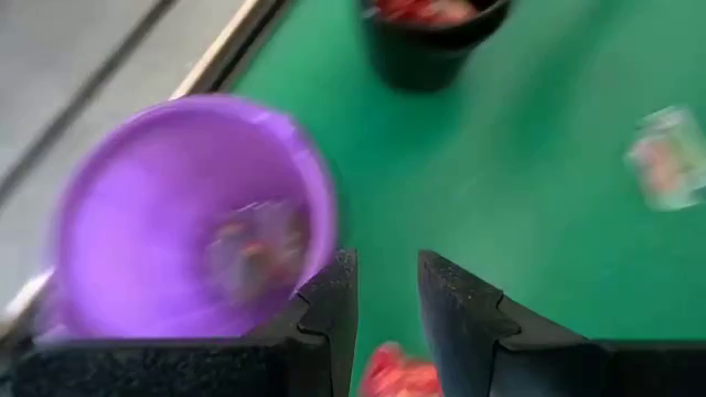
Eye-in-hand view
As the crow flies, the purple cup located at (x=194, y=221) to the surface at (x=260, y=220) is 0.057 m.
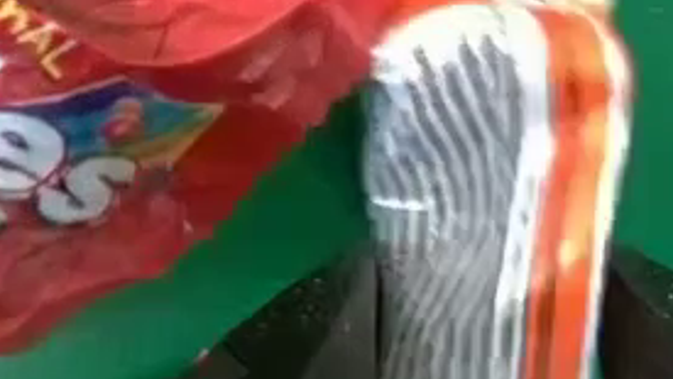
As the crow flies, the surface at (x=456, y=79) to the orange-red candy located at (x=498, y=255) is 0.021 m.
